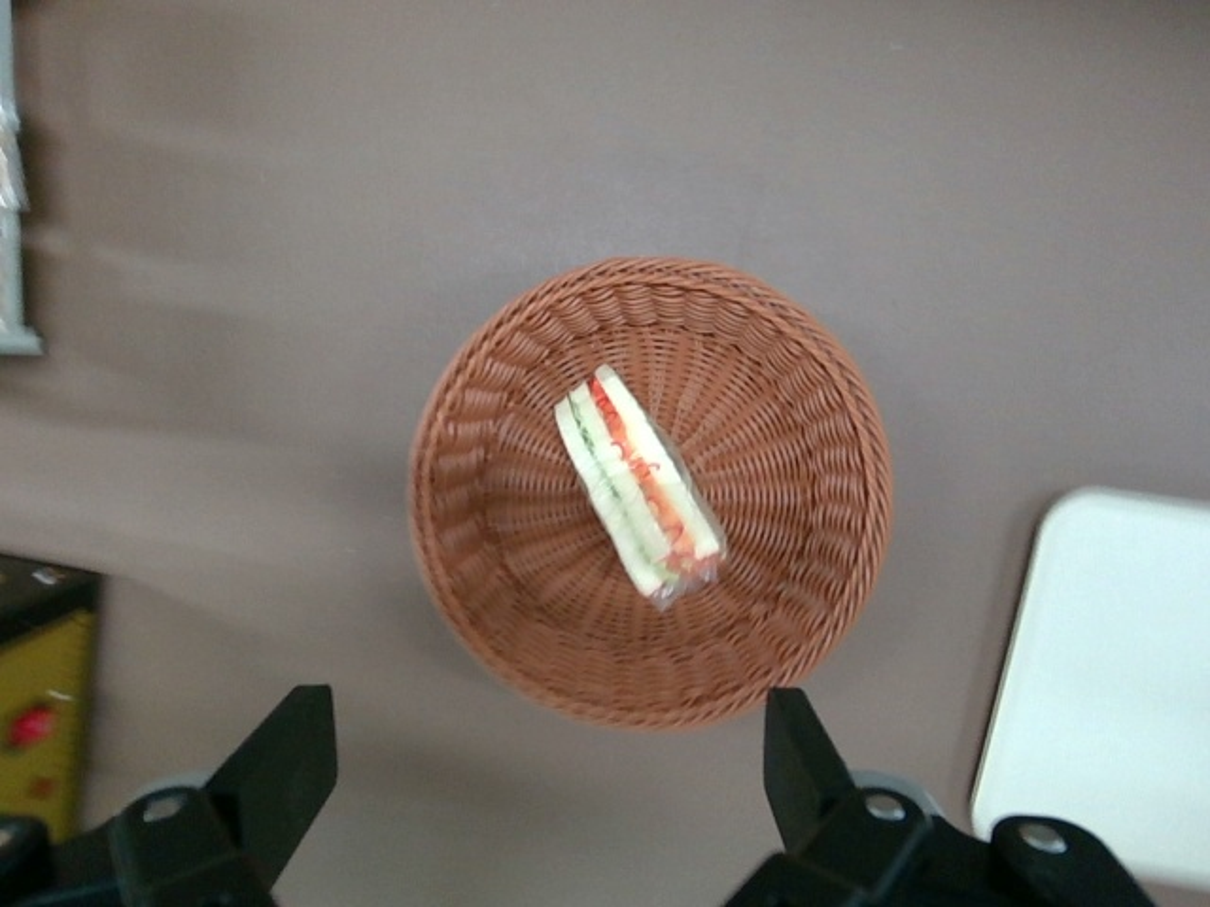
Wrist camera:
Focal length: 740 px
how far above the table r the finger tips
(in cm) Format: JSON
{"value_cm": 34.1}
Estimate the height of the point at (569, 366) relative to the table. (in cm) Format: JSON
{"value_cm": 1.5}
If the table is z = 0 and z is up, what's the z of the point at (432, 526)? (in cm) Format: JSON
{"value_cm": 5.3}
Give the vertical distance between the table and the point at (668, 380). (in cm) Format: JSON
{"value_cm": 2.0}
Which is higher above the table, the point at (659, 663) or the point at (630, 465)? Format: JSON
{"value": "point at (630, 465)"}
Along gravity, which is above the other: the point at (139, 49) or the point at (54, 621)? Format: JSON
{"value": "point at (54, 621)"}
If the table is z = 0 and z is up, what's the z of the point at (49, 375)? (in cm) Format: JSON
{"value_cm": 0.0}
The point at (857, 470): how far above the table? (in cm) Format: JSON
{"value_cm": 5.1}
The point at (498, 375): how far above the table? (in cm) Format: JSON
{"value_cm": 3.6}
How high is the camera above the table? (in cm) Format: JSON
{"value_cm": 49.6}
